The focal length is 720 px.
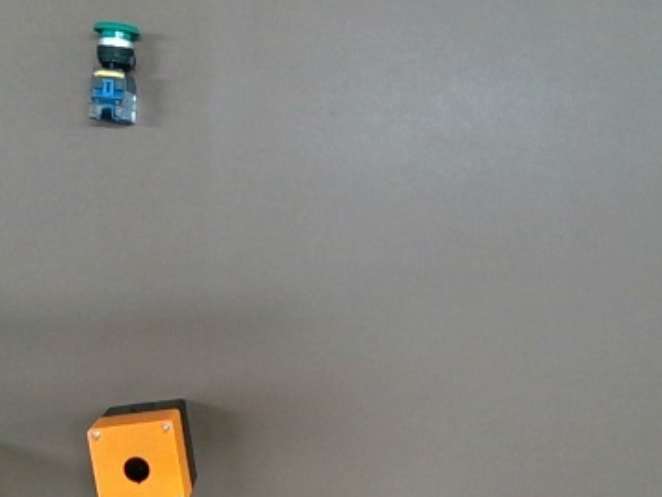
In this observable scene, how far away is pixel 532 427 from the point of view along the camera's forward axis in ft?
2.126

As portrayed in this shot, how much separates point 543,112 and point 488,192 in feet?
0.268

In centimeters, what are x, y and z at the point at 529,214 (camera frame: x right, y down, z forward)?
(17.1, -2.8, 63.3)

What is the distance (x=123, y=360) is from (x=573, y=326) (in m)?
0.401

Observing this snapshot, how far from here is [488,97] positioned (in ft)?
2.047

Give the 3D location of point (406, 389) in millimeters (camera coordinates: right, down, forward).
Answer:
(67, 127, 643)

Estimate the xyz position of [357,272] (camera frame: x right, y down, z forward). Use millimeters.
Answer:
(23, 22, 633)

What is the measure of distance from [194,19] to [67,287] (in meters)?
0.256

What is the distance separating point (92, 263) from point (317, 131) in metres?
0.228

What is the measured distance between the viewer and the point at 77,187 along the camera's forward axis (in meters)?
0.620

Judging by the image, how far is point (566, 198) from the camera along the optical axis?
0.633 meters

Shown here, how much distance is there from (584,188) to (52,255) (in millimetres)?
467

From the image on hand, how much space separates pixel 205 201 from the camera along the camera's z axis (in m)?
0.625

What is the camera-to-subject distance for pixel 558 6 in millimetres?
620

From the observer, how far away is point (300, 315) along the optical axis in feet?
2.082

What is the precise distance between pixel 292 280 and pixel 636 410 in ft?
1.085

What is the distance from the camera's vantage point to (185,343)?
63.4cm

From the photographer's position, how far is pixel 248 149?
0.622 metres
